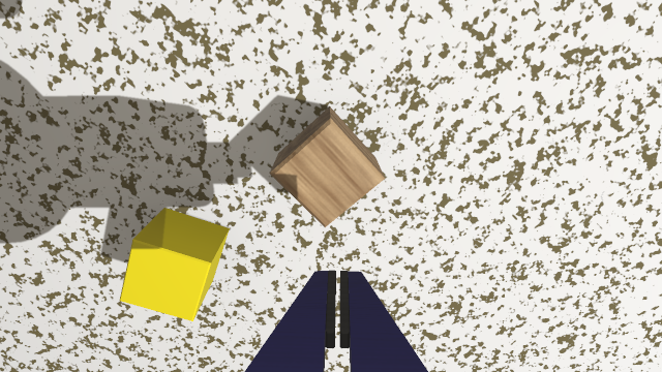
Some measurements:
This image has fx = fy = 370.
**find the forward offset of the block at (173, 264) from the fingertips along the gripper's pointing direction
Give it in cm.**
2.8cm.

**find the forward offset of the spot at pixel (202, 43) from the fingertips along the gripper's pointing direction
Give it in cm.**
5.9cm.

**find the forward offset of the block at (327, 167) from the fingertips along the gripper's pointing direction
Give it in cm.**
3.2cm.

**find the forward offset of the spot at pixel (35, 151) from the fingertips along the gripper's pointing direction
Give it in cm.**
5.5cm.

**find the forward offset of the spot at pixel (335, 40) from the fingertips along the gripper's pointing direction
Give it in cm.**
6.0cm.

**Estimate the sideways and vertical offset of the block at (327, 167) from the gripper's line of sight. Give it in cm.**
Left: 0.4cm, then up: 2.0cm.

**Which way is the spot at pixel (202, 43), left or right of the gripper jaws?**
Left.

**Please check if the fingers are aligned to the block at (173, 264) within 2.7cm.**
No.

